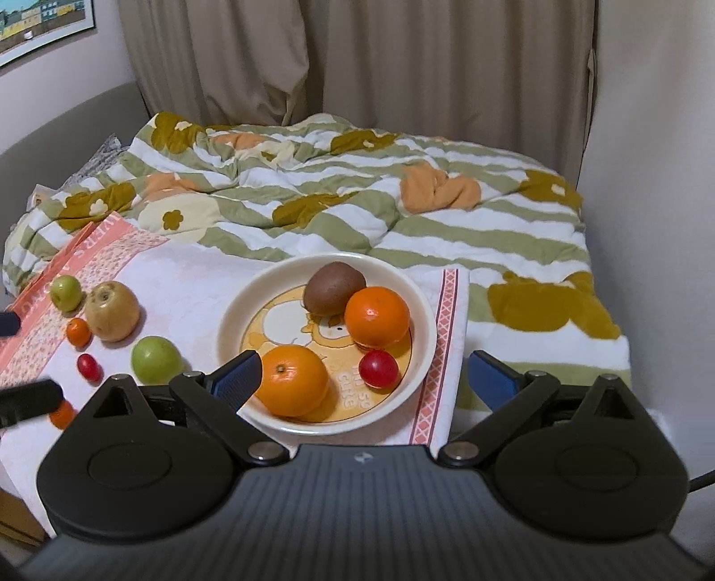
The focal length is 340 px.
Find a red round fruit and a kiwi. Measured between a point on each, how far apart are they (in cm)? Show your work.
Red round fruit: pixel (378, 368), depth ≈ 25.7 cm
Kiwi: pixel (331, 287), depth ≈ 31.2 cm
Gap in the image plane ≈ 7.5 cm
Depth gap = 31.2 - 25.7 = 5.5 cm
Distance = √(gap in the image plane² + depth gap²) = √(7.5² + 5.5²) = 9.3 cm
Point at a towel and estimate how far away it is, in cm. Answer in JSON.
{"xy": [184, 287], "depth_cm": 37.6}
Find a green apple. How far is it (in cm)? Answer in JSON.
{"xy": [157, 362], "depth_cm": 24.8}
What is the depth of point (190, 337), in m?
0.320
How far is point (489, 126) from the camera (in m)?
1.184
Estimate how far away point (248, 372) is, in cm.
11.2
